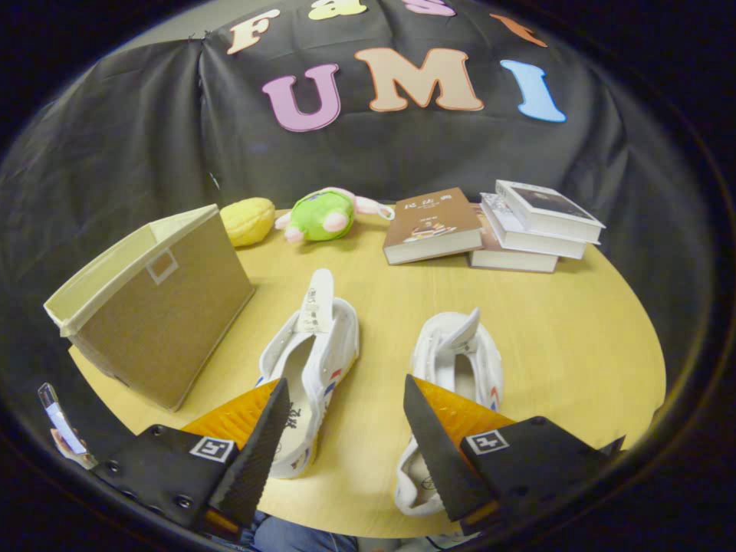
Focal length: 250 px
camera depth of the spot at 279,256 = 20.0 inches
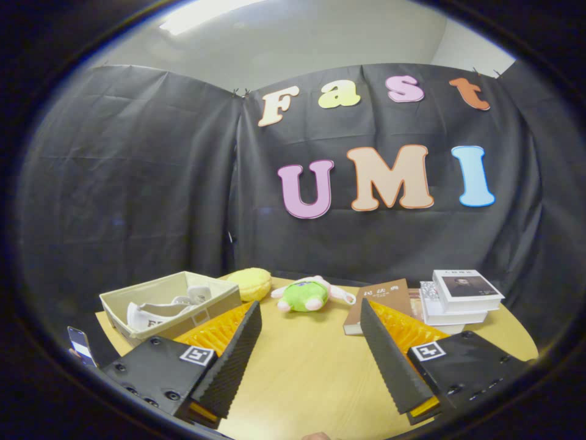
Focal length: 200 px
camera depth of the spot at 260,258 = 45.1 inches
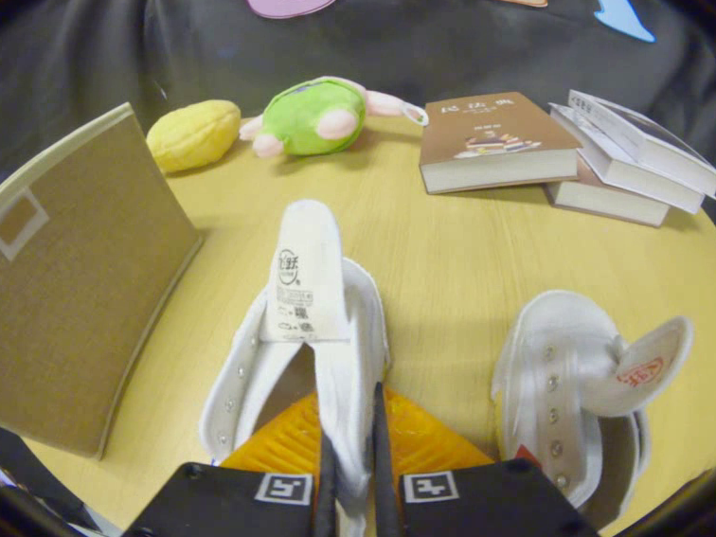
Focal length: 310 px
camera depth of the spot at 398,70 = 23.8 inches
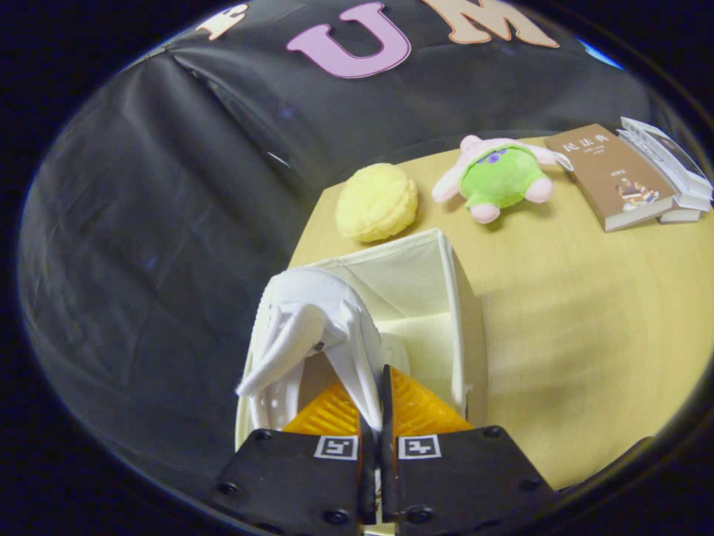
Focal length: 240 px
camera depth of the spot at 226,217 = 25.6 inches
